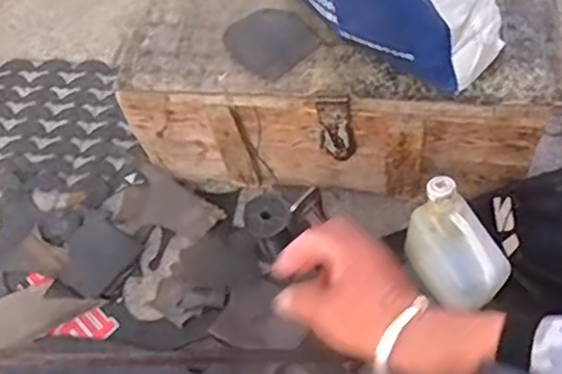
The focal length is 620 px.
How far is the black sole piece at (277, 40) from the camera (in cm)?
72.4
